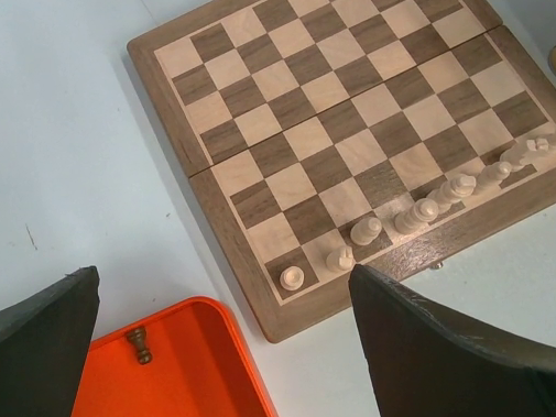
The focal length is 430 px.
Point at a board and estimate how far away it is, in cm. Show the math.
Location: (319, 102)
Opposite edges: (196, 195), (512, 37)
Size in pixels = √((512 - 196)² + (195 - 37)²) = 353 px
True size ≈ 28.5 cm
Depth = focal length · true size / size in pixels = 430 · 28.5 / 353 = 34.7 cm
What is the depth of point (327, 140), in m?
0.340
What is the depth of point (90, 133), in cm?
38.8
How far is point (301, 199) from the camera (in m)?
0.331
